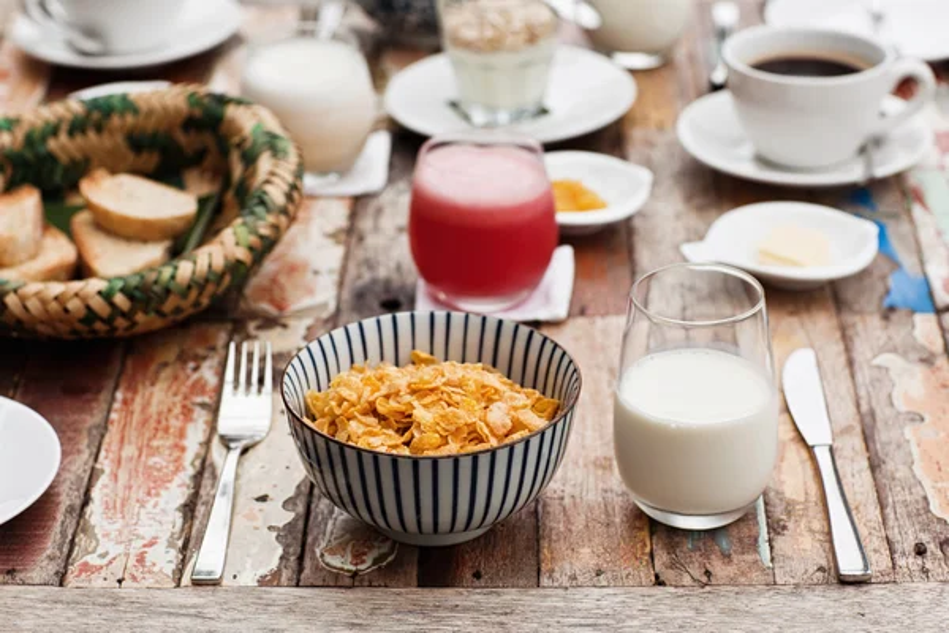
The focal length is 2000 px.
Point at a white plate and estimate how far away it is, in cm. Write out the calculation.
Position in the image: (567, 97)
Edge pixels: (386, 100), (633, 94)
Span in pixels = sqrt((633 - 386)**2 + (100 - 94)**2) = 247 px
True span ~ 15.5 cm
Depth = focal length * true span / span in pixels = 2000 * 15.5 / 247 = 125.5 cm
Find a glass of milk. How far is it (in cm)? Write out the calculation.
Position in the image: (696, 394)
Edge pixels: (693, 527), (696, 265)
Span in pixels = sqrt((696 - 693)**2 + (527 - 265)**2) = 262 px
True span ~ 11.2 cm
Depth = focal length * true span / span in pixels = 2000 * 11.2 / 262 = 85.5 cm
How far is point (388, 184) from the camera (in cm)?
117.6
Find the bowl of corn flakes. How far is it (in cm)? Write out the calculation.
Position in the image: (431, 420)
Edge pixels: (291, 423), (573, 416)
Span in pixels = sqrt((573 - 291)**2 + (423 - 416)**2) = 282 px
True span ~ 11.9 cm
Depth = focal length * true span / span in pixels = 2000 * 11.9 / 282 = 84.4 cm
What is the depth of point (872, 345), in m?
1.001
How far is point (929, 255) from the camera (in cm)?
107.9
